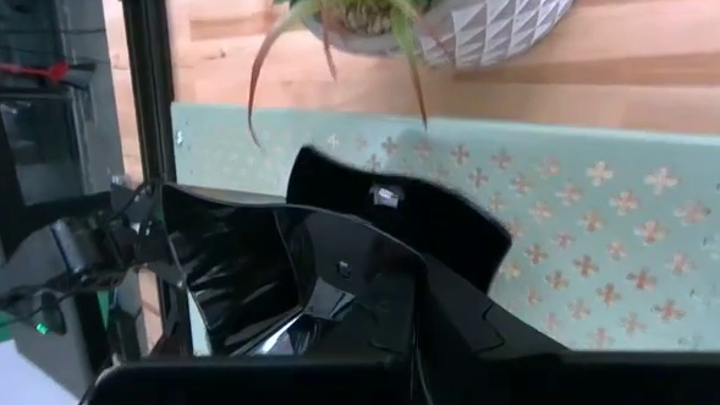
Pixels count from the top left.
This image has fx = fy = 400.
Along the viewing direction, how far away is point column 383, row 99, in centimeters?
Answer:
It's roughly 34.1 centimeters from the lens.
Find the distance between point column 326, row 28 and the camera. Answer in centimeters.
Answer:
Roughly 18.5 centimeters from the viewpoint.
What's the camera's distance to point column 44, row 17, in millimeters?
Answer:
I'd say 2997 millimeters.
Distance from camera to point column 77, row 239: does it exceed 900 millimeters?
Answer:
No.
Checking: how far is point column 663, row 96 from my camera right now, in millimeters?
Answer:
Approximately 210 millimeters.
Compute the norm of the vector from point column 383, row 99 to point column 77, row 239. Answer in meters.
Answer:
0.415 meters or so.
